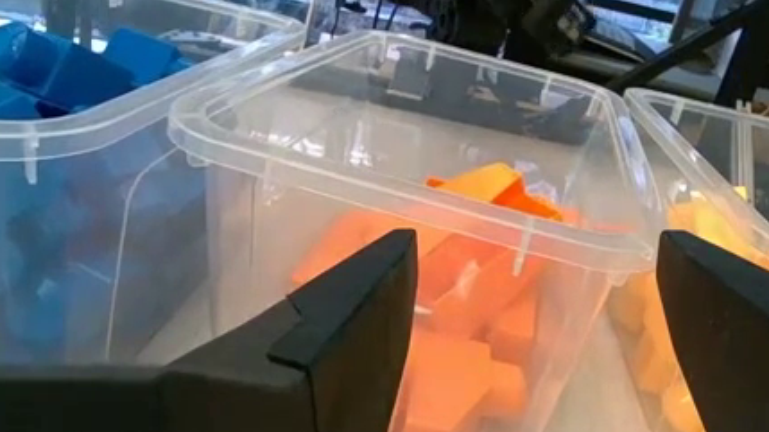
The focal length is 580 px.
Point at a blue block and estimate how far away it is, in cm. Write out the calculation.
Pixel: (36, 61)
Edge pixels: (43, 101), (69, 42)
Size in pixels = sqrt((69 - 43)^2 + (101 - 42)^2) = 64 px
True size ≈ 3.2 cm
Depth = focal length * true size / size in pixels = 580 * 3.2 / 64 = 29.0 cm
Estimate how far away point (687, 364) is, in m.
0.092
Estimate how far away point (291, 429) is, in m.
0.055
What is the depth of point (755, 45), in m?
0.732
